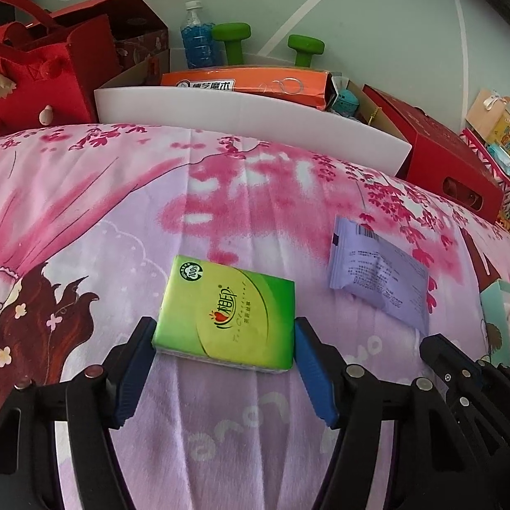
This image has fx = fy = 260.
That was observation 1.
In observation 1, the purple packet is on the right.
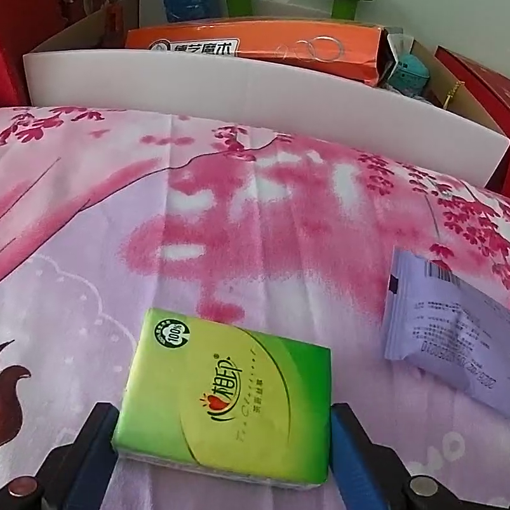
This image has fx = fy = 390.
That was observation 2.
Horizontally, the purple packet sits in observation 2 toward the right.
